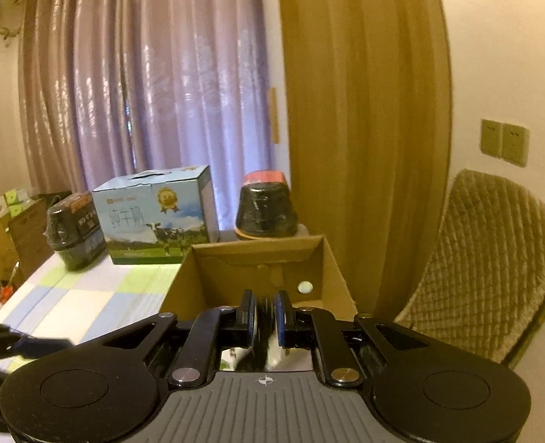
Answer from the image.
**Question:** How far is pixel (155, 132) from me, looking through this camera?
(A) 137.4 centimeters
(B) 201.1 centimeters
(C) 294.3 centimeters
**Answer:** (A) 137.4 centimeters

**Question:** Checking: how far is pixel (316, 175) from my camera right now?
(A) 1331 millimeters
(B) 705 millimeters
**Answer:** (B) 705 millimeters

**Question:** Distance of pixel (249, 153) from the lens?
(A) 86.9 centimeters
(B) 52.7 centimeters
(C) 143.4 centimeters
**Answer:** (C) 143.4 centimeters

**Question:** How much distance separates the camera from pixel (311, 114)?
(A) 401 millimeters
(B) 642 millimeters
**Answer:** (B) 642 millimeters

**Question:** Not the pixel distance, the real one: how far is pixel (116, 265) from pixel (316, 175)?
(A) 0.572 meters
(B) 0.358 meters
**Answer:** (A) 0.572 meters

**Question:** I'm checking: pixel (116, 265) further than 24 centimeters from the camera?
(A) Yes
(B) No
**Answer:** (A) Yes

